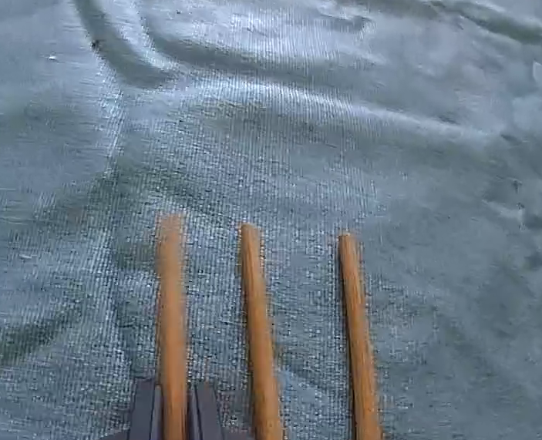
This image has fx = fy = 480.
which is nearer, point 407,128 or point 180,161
Point 180,161.
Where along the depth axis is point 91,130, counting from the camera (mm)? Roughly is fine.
163mm.
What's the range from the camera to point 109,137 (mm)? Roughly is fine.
163mm.
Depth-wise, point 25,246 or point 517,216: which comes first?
Point 25,246.
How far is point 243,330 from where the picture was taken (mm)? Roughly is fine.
136mm.
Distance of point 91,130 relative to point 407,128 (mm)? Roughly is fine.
127mm.
